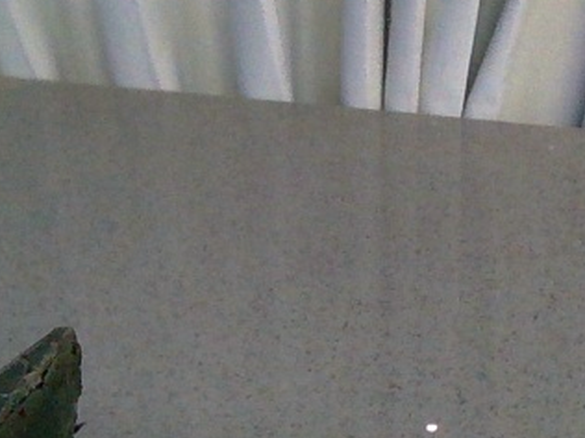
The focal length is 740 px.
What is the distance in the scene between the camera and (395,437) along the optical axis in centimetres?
37.2

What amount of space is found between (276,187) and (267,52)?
0.528 feet

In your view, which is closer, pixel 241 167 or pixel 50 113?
pixel 241 167

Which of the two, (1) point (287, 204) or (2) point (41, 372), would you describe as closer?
(2) point (41, 372)

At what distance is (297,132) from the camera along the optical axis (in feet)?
2.179

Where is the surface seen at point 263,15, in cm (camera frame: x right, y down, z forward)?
(-2.5, -18.2, 65.2)

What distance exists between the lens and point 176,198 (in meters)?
0.576

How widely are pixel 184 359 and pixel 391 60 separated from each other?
34.1 cm

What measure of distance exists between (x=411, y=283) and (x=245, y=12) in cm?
31.7

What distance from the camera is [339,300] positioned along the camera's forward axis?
46.3 cm

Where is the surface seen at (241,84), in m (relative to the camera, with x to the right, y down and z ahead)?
(-0.049, -0.132, 0.719)

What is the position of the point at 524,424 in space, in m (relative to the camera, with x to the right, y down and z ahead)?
(0.118, 0.104, 0.373)

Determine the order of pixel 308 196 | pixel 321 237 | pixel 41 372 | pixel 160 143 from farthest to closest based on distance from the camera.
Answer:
pixel 160 143 > pixel 308 196 > pixel 321 237 > pixel 41 372

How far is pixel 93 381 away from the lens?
41.6cm

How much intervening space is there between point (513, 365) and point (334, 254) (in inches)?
5.79

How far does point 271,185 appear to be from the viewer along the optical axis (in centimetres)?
58.6

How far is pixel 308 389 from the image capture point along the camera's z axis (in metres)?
0.402

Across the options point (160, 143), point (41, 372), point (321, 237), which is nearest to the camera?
point (41, 372)

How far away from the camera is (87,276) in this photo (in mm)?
498

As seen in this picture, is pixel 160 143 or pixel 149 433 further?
pixel 160 143

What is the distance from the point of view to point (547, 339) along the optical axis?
425 mm

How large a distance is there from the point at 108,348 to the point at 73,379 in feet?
1.158

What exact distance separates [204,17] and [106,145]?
156 millimetres
